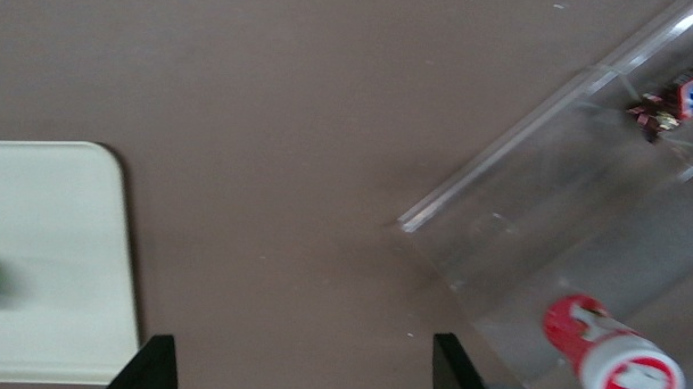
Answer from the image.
Operator: Specify the displacement of the fingertips to the red gum near (613, 358), resolved along the gripper's left-right, up-down and forward-back axes. Report lengths in meters. A rough figure will do. Use signs: + is right and down and forward.
Robot: 0.19, 0.07, 0.11
